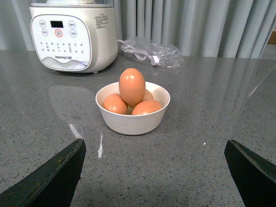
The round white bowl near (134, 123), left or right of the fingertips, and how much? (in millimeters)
Left by 14 millimeters.
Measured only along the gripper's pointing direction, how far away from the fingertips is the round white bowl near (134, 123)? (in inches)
Approximately 4.7 inches.
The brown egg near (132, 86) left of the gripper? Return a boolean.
True
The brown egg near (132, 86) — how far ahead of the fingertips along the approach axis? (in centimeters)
Approximately 15.9 centimeters.
